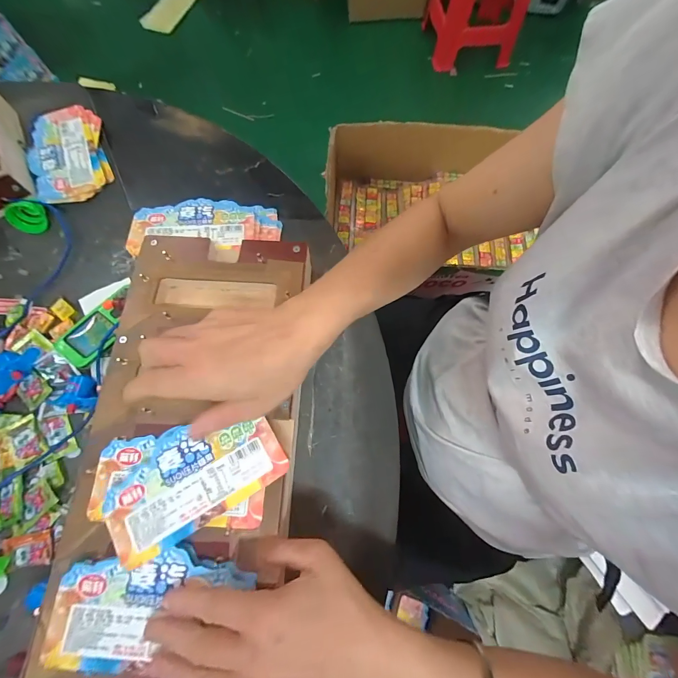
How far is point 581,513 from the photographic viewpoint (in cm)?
21.0

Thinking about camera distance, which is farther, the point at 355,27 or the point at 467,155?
the point at 355,27

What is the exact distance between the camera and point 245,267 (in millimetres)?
345

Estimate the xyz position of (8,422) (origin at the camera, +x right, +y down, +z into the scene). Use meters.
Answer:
(-0.349, 0.089, 0.343)

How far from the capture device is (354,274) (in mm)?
287

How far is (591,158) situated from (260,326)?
24.6 cm

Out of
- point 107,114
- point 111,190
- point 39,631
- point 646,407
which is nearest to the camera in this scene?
point 646,407

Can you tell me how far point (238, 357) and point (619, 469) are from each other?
0.805ft

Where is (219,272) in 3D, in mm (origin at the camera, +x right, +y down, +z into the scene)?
(-127, -70, 343)

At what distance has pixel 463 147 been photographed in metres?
0.80

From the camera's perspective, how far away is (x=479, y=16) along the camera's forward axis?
1789 millimetres

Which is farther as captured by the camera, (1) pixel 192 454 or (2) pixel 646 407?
(1) pixel 192 454

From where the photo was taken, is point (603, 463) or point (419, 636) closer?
point (603, 463)

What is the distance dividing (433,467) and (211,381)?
311 millimetres

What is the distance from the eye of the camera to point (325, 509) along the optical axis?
1.072 feet

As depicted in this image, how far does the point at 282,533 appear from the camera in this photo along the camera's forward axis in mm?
273

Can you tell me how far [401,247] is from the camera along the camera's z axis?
300mm

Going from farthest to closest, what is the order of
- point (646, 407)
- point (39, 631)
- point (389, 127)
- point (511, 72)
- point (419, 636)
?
point (511, 72) > point (389, 127) > point (39, 631) > point (419, 636) > point (646, 407)

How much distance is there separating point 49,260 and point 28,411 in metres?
0.19

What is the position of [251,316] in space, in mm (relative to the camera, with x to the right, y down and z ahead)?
(-69, -18, 257)

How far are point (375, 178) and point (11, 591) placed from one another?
94.0cm

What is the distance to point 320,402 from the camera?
35.9 centimetres

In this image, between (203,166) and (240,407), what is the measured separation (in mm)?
389
